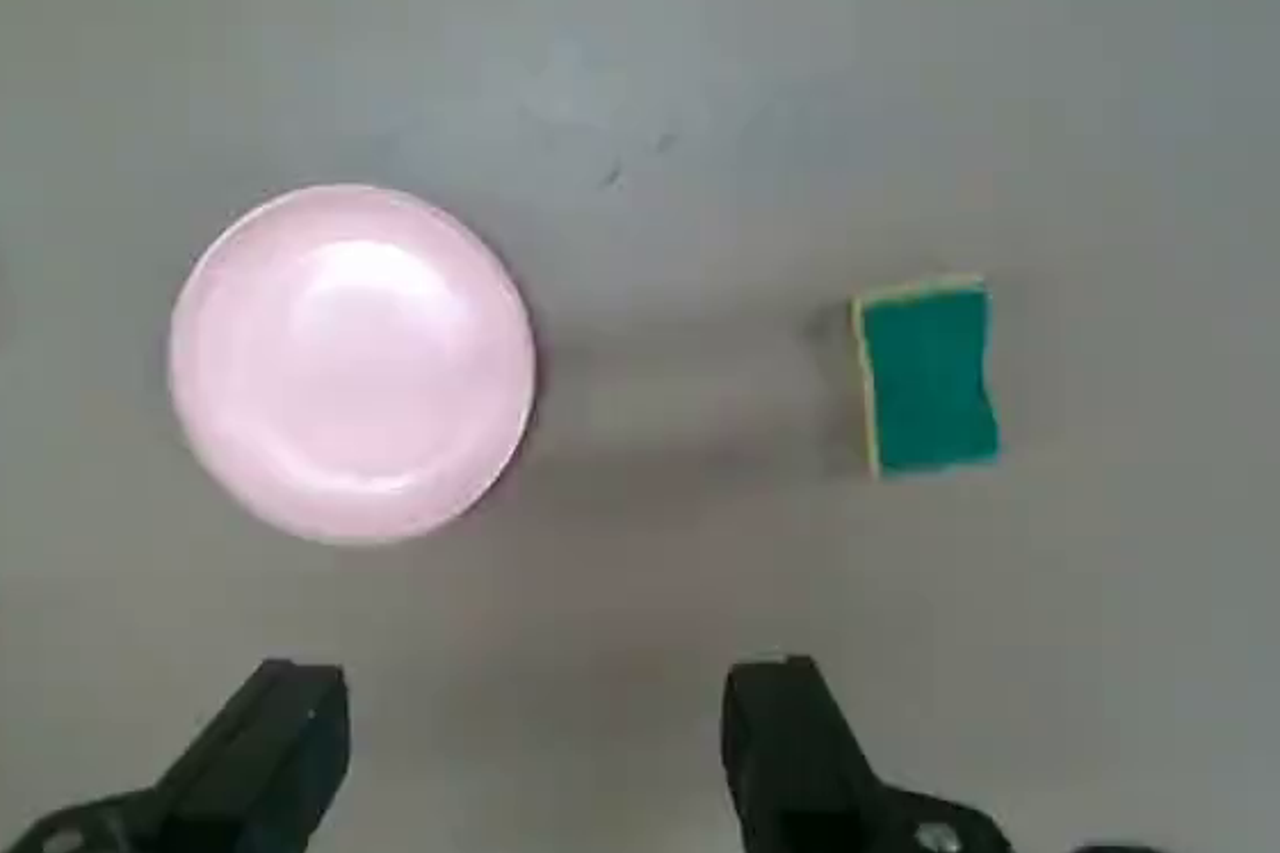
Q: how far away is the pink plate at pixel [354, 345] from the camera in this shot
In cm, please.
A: The depth is 50.1 cm.
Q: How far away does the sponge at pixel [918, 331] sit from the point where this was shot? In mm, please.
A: The sponge at pixel [918, 331] sits about 477 mm away.
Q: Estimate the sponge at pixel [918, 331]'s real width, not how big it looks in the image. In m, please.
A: Around 0.063 m across.
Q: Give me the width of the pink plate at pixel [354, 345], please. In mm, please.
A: roughly 200 mm
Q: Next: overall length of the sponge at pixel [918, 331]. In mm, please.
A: That's around 103 mm.
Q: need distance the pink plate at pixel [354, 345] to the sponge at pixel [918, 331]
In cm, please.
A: About 31.2 cm.
